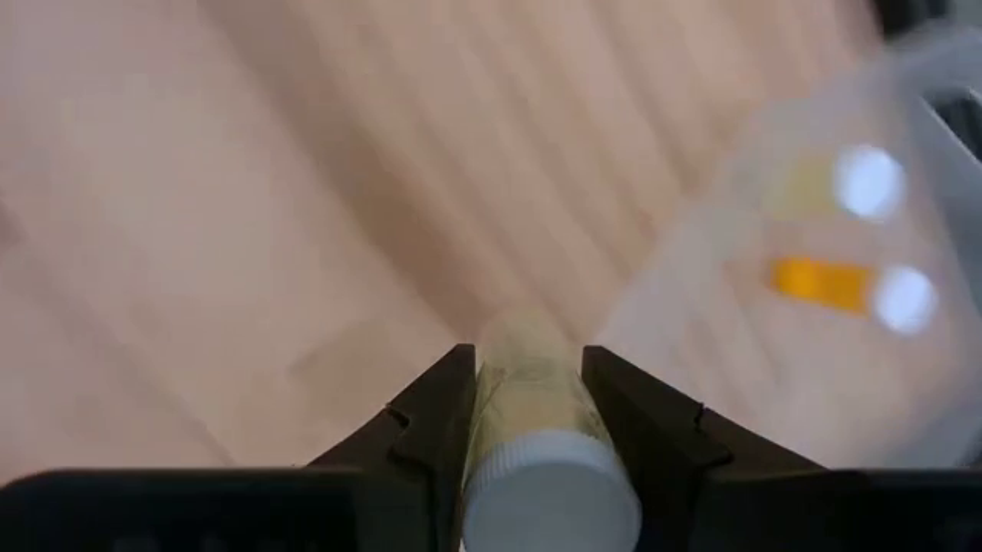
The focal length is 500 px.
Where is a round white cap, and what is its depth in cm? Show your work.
Position in the image: (550, 499)
Edges: (465, 490), (632, 490)
Size in pixels = 632 − 465 = 167 px
Physical size ≈ 2.4 cm
Depth = focal length × physical size ÷ size in pixels = 500 × 2.4 ÷ 167 = 7.2 cm
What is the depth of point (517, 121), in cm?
22.9
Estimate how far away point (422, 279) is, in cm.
23.2
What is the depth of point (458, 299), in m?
0.237
